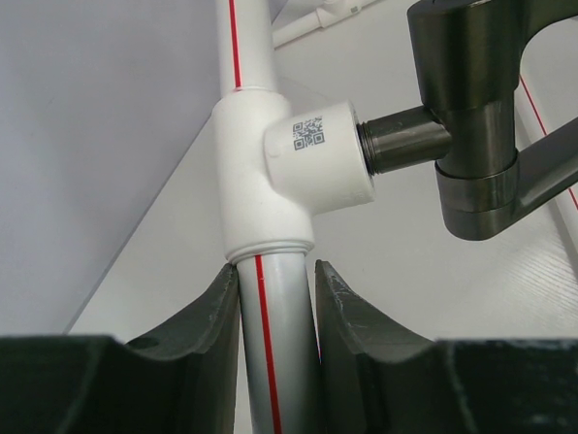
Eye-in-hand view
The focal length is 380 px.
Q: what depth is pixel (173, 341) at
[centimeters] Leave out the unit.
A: 7.4
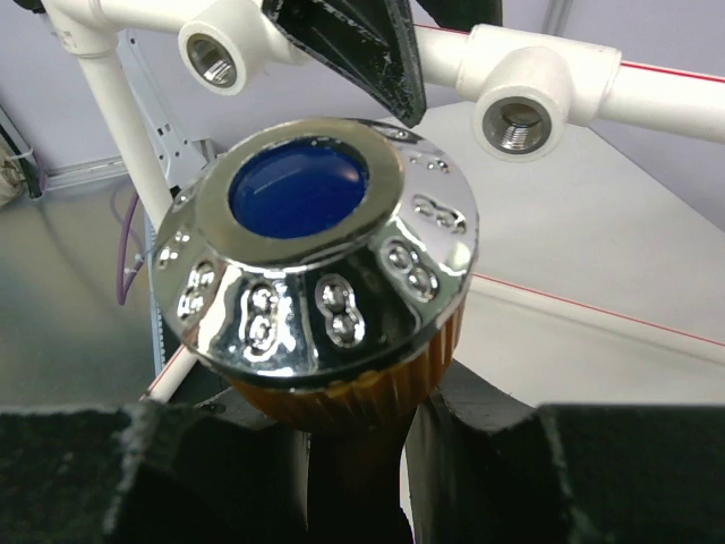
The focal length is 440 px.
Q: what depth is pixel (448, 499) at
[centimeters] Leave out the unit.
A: 6.4
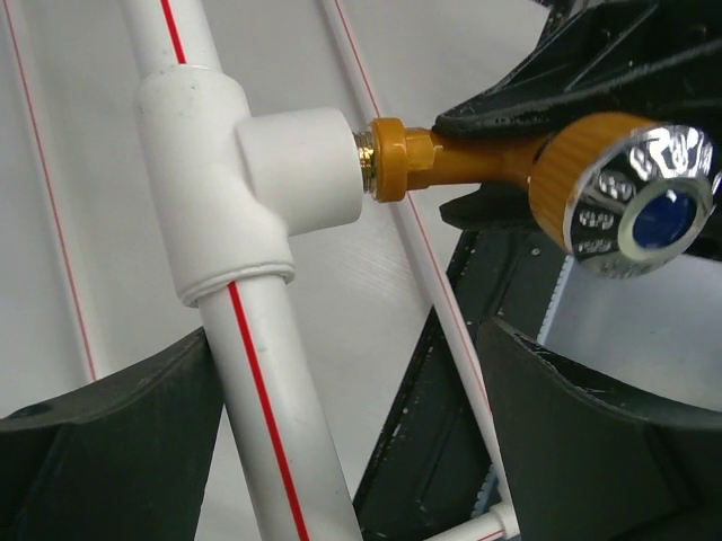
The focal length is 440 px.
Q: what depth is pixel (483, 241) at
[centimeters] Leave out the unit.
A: 56.2
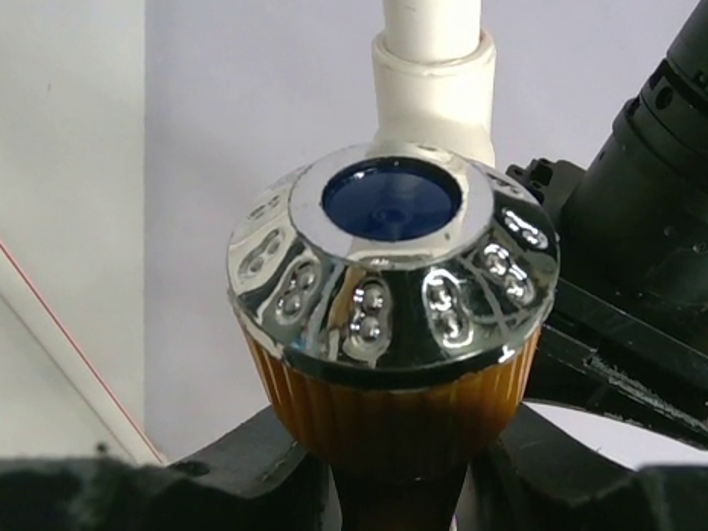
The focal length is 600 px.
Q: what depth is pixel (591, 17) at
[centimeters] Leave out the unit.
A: 68.4
